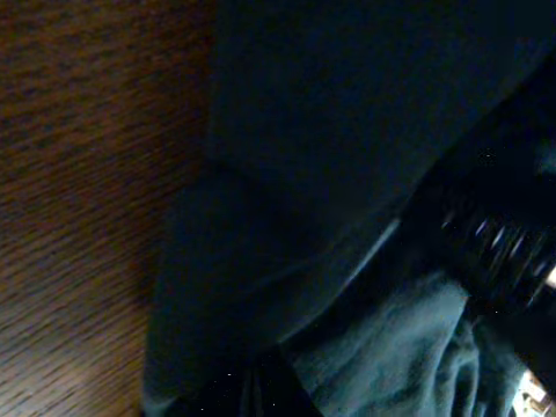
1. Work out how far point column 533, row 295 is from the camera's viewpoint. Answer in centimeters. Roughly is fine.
Around 9 centimeters.
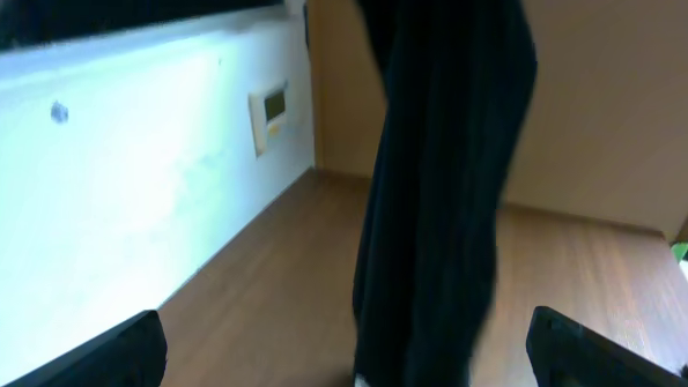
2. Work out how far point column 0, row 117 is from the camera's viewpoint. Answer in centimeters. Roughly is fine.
Around 37 centimeters.
